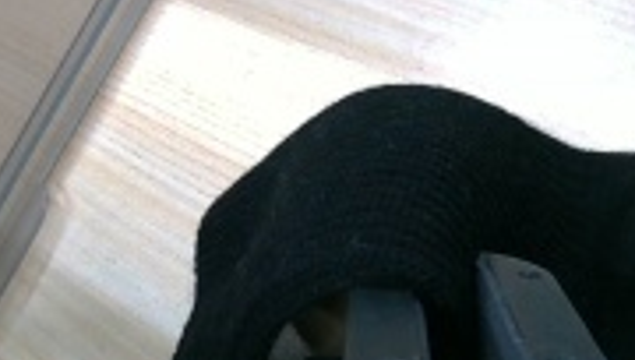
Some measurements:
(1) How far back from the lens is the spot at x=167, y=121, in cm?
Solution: 19.5 cm
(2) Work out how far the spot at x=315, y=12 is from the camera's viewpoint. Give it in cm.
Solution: 18.8 cm
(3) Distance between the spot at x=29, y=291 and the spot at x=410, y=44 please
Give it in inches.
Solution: 4.3 in
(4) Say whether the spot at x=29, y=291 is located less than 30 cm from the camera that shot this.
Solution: Yes
